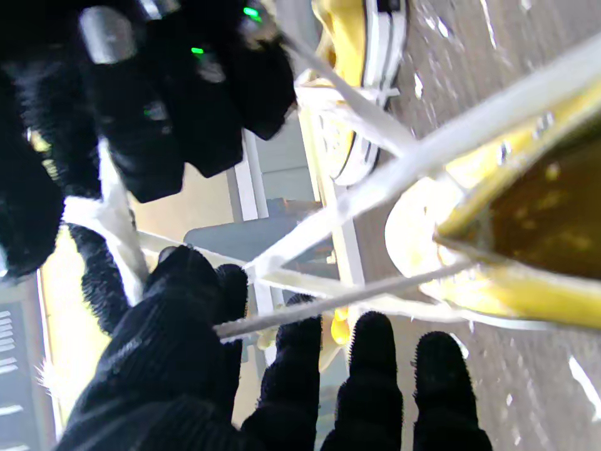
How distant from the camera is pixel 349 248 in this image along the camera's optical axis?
19.63 inches

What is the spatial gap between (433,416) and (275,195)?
484 millimetres

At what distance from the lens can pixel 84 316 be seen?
1.668 feet

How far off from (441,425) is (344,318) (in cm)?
41.6

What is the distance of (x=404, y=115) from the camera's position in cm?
29.9

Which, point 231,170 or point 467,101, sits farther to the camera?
point 231,170

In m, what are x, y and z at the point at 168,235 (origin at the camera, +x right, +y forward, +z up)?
(-0.215, 0.541, -0.016)

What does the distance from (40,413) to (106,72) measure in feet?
2.053

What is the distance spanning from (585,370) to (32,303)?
65.9 cm

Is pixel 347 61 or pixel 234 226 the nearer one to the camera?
pixel 347 61

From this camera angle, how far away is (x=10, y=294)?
50.5 centimetres

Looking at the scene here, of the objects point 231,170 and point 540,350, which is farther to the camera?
point 231,170

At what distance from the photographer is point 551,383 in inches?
6.45

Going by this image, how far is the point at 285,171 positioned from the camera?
0.574 m

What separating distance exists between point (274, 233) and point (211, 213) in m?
0.108

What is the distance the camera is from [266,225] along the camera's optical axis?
55.0 cm

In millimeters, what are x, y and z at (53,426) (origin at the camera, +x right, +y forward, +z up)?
(-383, 482, -311)

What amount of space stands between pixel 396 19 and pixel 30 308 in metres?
0.624

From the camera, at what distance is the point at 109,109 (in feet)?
0.297

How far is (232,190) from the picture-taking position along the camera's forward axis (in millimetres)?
564

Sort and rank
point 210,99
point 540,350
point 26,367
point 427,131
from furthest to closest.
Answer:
1. point 26,367
2. point 427,131
3. point 540,350
4. point 210,99

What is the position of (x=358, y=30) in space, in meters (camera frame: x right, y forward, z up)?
(0.044, 0.274, 0.149)

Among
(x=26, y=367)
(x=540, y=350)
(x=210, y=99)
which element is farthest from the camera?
(x=26, y=367)
